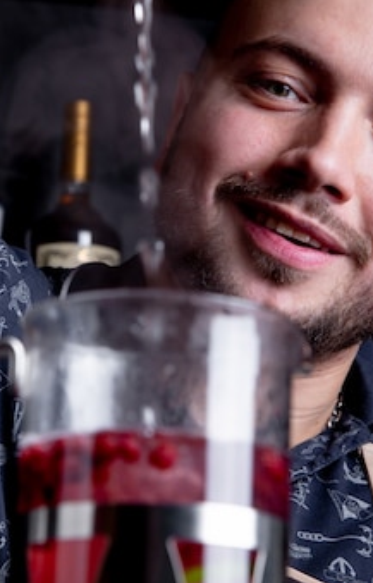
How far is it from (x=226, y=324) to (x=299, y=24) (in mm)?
983

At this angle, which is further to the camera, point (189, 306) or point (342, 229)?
point (342, 229)

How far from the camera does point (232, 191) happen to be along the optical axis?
145 cm

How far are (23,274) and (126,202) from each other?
721 millimetres

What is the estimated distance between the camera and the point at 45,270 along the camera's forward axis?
168cm

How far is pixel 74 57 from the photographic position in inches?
83.4

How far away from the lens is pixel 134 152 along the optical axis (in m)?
2.11

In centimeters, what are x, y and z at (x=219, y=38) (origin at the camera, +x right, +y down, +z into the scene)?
(4, -31, 166)

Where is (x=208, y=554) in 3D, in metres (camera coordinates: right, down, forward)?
(0.01, 0.11, 0.59)

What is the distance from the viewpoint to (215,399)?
1.98ft

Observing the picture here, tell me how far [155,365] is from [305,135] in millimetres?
865

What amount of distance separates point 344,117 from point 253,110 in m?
0.11

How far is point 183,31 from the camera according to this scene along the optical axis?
214cm

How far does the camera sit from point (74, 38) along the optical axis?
2118 mm

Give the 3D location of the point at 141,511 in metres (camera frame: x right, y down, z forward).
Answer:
(-0.02, 0.09, 0.58)

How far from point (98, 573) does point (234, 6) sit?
3.88 feet

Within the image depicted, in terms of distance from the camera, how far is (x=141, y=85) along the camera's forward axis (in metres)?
2.00

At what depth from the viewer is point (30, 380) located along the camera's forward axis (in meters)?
0.63

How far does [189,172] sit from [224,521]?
0.95m

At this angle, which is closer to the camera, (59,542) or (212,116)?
(59,542)
